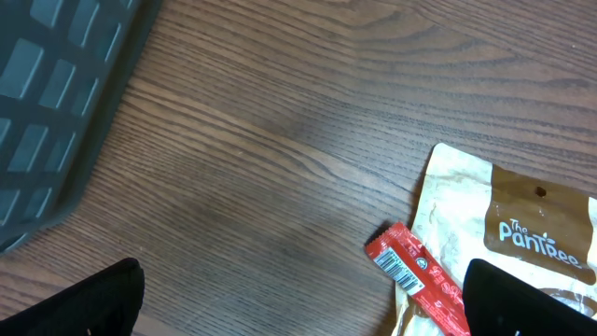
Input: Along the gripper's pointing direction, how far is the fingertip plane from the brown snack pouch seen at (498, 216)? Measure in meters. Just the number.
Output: 0.096
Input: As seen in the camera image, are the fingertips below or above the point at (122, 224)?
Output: below
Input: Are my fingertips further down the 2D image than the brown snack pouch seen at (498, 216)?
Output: yes
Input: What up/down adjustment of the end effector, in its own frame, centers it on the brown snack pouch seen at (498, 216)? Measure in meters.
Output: 0.044 down
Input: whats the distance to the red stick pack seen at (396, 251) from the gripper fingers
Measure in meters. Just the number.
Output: 0.131
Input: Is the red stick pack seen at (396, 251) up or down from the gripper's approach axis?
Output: down
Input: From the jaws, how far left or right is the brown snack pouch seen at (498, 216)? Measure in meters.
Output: 0.133 right
